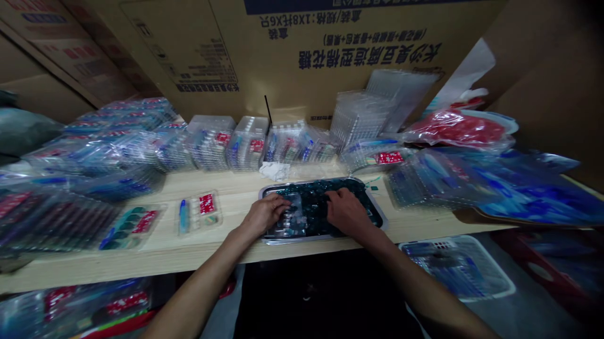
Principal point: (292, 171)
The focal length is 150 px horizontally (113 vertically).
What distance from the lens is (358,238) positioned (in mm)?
268

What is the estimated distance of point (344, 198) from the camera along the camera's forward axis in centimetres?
32.0

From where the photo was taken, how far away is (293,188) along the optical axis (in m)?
0.45

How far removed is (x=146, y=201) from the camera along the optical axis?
1.520ft

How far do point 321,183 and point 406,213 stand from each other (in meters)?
0.23

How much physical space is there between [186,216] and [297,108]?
61.3 centimetres

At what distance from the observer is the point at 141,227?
0.40 metres

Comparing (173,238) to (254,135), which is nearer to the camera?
(173,238)

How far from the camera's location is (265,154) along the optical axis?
475mm

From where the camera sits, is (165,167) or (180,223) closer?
(180,223)

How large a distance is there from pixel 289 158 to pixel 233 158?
0.17 m

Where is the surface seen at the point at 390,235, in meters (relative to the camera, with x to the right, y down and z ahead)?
(0.216, 0.188, 0.331)

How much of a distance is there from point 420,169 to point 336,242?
0.28 metres

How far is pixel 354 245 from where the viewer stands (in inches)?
13.12

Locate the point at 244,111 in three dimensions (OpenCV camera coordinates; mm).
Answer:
(-204, -332, 629)

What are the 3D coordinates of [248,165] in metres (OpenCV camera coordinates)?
(-0.146, -0.024, 0.490)

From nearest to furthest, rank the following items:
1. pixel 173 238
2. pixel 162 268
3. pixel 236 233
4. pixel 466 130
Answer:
1. pixel 236 233
2. pixel 162 268
3. pixel 173 238
4. pixel 466 130

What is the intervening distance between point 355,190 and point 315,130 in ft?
0.96

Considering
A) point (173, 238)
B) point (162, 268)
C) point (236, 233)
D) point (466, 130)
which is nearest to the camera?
point (236, 233)

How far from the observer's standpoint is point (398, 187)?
39.7cm

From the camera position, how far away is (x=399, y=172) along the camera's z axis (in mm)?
405

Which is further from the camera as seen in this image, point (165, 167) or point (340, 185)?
point (165, 167)

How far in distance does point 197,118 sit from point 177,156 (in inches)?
9.02
